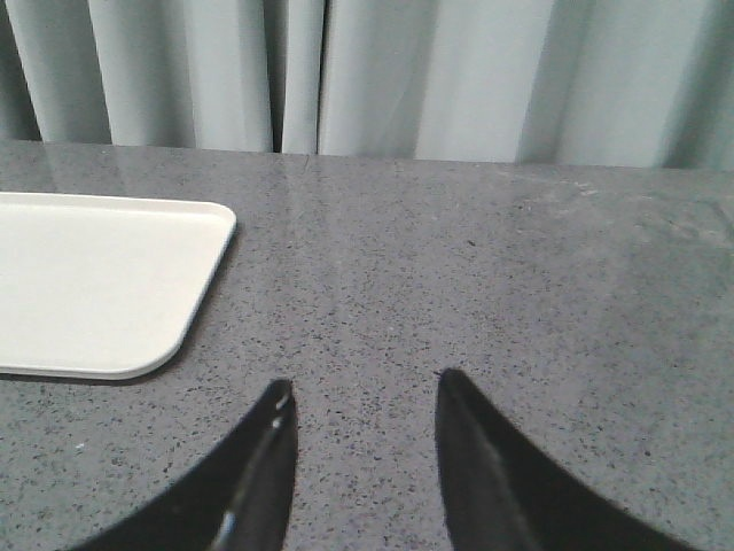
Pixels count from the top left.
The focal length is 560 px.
Is it the spot at (84,409) or the spot at (567,70) that's closer to the camera?
A: the spot at (84,409) B: the spot at (567,70)
-> A
The spot at (190,382) vs the spot at (233,431): how much deeper into the scene is the first?
A: 16 centimeters B: 26 centimeters
-> B
Please determine whether the spot at (93,507) is closer to the camera than the spot at (570,402).
A: Yes B: No
-> A
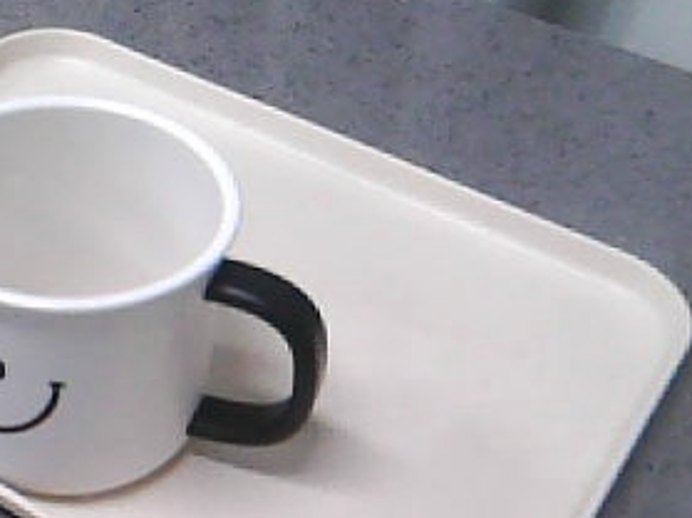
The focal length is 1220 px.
Is it the spot at (534,373) or the spot at (249,21) that's closer to the camera?
A: the spot at (249,21) B: the spot at (534,373)
-> B
The spot at (519,437) vs the spot at (40,306): how much deeper into the scene is the first?
A: 5 centimeters B: 11 centimeters
-> B
Please determine whether the spot at (40,390) is closer to the camera than the spot at (601,464).
A: No B: Yes
-> B
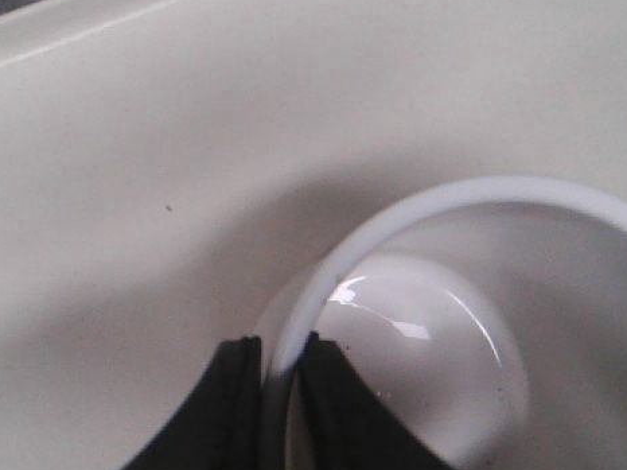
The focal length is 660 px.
Is it the spot at (4,408) or the spot at (338,280) that's closer to the camera?
A: the spot at (338,280) B: the spot at (4,408)
-> A
